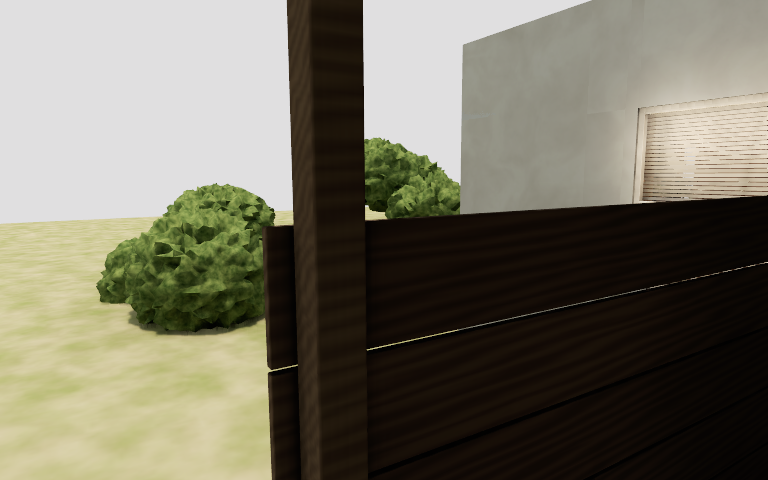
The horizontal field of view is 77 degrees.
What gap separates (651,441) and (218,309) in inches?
271.51

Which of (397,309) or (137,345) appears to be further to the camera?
(137,345)

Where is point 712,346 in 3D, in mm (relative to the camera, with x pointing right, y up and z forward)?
(622, -201, 921)

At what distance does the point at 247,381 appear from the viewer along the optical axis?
5.46m

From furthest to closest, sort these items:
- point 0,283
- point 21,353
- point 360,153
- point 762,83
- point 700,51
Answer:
point 0,283
point 21,353
point 700,51
point 762,83
point 360,153

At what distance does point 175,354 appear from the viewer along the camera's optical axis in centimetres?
629.7

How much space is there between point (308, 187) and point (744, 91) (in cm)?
285.9

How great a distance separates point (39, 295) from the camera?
943.4 cm

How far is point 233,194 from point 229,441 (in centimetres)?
656.6

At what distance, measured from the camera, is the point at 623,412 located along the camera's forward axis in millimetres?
774

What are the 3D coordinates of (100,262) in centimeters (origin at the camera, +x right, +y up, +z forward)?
(-754.9, -59.9, 1296.6)

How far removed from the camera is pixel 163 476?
3751 millimetres

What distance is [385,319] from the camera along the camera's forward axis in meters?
0.52

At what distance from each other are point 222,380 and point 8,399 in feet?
6.97

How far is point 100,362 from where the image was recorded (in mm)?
6042

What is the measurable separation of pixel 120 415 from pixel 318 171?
5.28 metres

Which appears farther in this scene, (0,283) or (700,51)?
(0,283)

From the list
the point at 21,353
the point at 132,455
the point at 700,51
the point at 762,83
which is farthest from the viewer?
the point at 21,353

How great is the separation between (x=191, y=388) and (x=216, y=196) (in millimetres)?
5511

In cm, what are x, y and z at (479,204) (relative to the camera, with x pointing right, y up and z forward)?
(81.7, 30.4, 416.6)

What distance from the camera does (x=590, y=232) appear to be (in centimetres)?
67.9

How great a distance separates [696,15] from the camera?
8.565ft

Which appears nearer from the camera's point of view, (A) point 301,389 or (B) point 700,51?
(A) point 301,389
